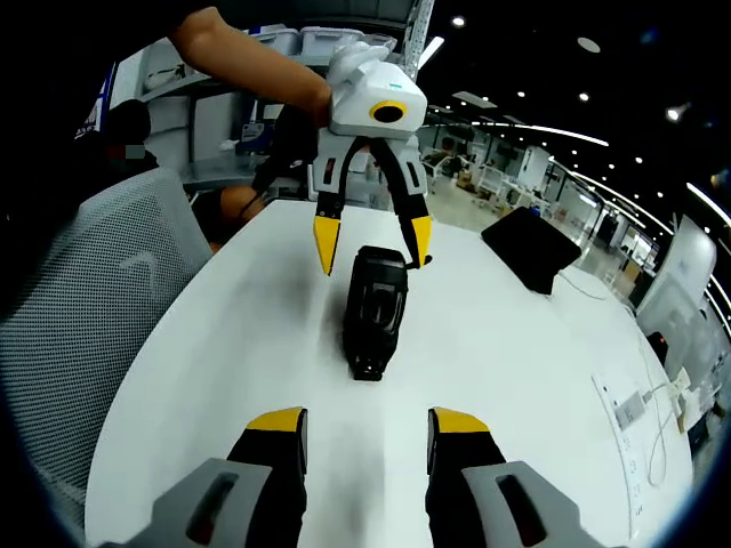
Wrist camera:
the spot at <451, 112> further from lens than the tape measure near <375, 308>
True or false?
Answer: true
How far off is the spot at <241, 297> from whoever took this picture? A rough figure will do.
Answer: 25 centimetres
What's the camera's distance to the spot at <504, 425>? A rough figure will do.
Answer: 18 centimetres
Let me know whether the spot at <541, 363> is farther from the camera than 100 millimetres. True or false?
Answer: true
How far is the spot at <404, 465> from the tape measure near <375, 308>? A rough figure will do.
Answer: 12 centimetres
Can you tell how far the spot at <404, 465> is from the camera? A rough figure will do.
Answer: 14 centimetres
